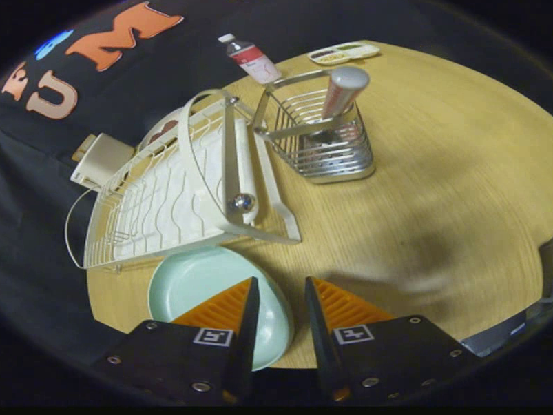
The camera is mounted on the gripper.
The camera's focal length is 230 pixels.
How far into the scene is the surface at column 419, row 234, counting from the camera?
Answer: 5.7 inches.
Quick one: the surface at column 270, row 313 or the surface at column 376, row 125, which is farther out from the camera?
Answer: The surface at column 376, row 125.
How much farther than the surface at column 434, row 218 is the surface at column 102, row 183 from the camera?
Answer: 13.3 inches.
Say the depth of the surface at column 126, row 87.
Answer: 18.9 inches.
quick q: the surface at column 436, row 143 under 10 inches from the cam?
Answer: Yes.
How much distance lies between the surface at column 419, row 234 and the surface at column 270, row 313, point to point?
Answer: 5.4 inches.
